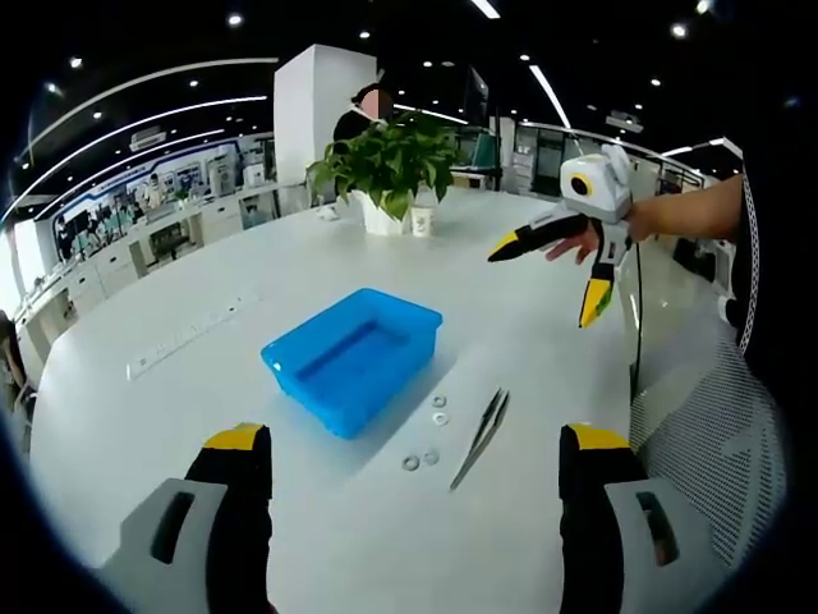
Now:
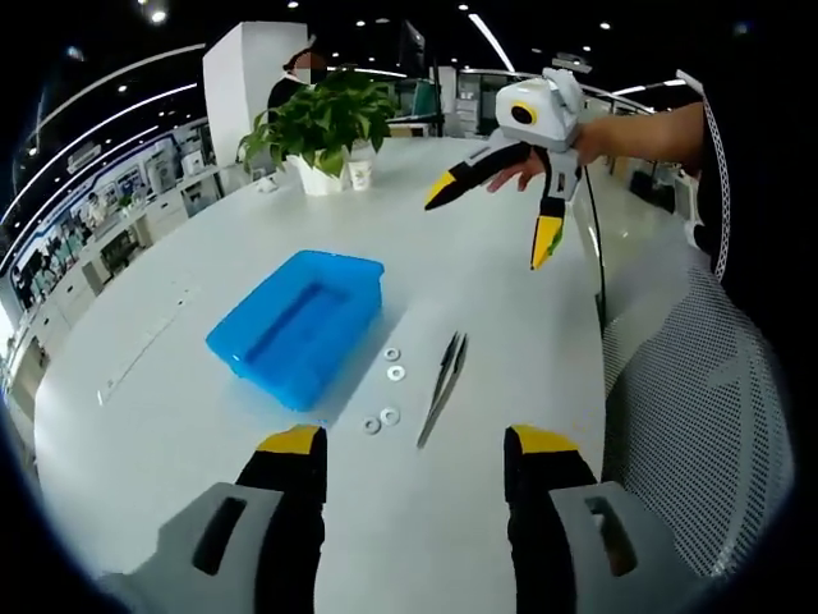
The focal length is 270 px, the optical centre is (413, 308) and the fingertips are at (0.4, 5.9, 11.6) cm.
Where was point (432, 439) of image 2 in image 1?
[465, 482]
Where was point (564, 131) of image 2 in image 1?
[615, 202]
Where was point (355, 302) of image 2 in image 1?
[410, 347]
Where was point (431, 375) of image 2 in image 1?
[472, 425]
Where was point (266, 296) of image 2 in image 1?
[325, 324]
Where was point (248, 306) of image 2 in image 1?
[307, 330]
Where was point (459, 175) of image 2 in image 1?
[522, 236]
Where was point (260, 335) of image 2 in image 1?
[313, 359]
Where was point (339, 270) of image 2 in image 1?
[398, 314]
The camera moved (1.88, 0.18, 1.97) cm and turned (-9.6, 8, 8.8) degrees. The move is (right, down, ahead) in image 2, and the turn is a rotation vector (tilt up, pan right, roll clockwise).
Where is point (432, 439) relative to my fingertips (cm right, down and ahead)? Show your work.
Same point in image 1: (465, 482)
Lens distortion: too large to triangulate
Depth by eye ≈ 19.1 cm
Right of the camera ≈ 1.4 cm
Down from the camera ≈ 10.1 cm
From the fingertips = (right, down, depth) - fingertips = (1.4, 10.1, 19.1) - (0.4, 5.9, 11.6) = (1.0, 4.2, 7.5) cm
Would the fingertips close on that exact spot? no
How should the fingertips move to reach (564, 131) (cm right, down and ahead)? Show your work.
Same point in image 1: (615, 202)
Lens distortion: too large to triangulate
Depth by eye ≈ 17.5 cm
Right of the camera ≈ 13.5 cm
Down from the camera ≈ -15.9 cm
From the fingertips = (right, down, depth) - fingertips = (13.5, -15.9, 17.5) - (0.4, 5.9, 11.6) = (13.1, -21.8, 5.9) cm
Would the fingertips close on that exact spot? no
